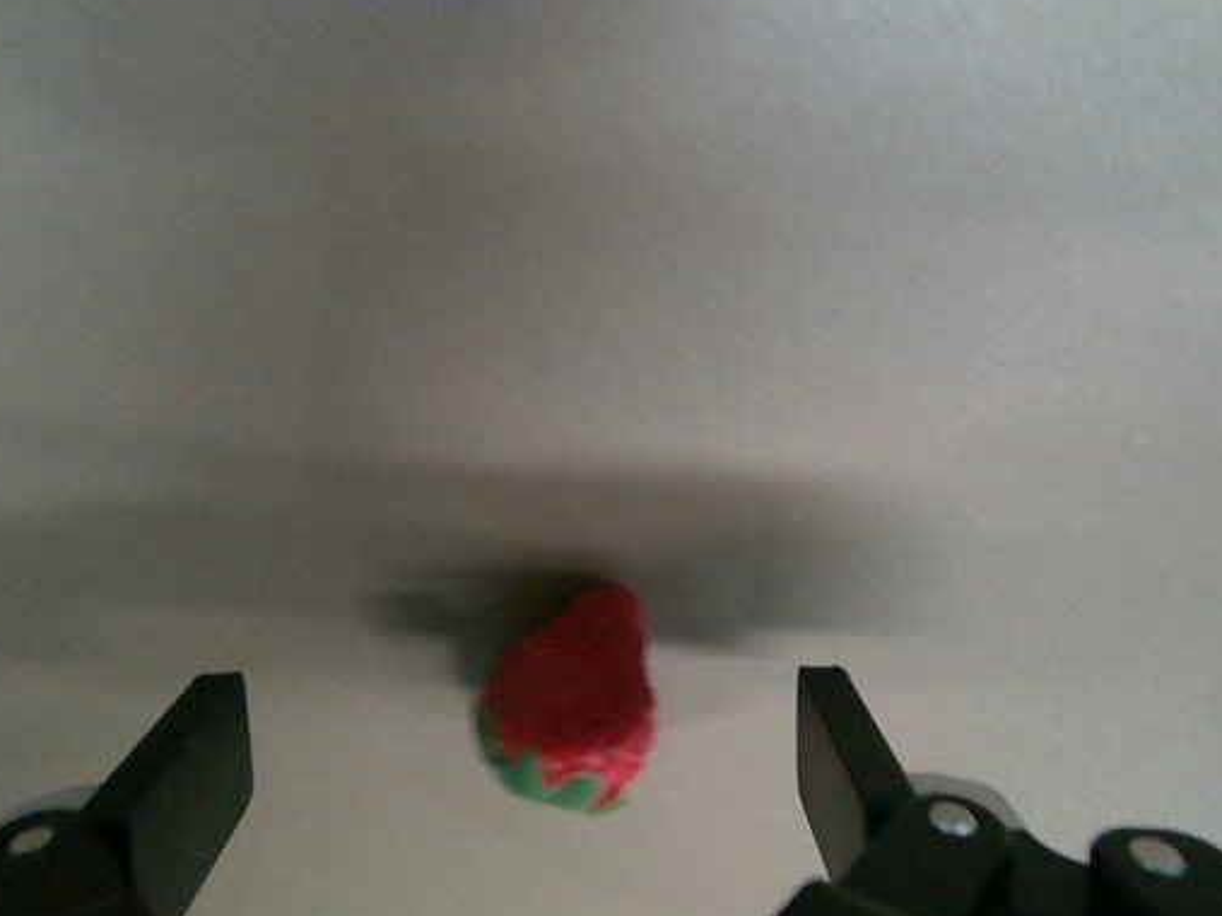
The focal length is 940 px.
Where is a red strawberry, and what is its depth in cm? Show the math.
Location: (567, 702)
Opposite edges: (553, 617), (580, 808)
Size in pixels = sqrt((580 - 553)^2 + (808 - 617)^2) = 193 px
Physical size ≈ 3.1 cm
Depth = focal length * physical size / size in pixels = 940 * 3.1 / 193 = 15.1 cm
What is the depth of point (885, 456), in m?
0.158
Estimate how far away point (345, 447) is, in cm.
15.6
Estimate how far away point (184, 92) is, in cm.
13.2
